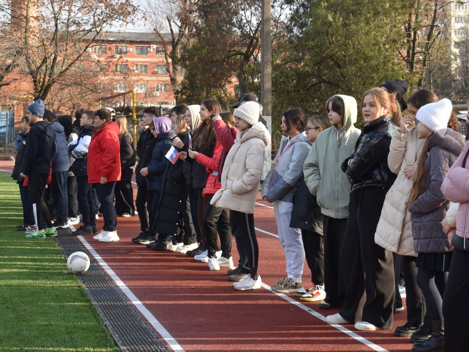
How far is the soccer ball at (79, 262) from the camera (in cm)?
818.0
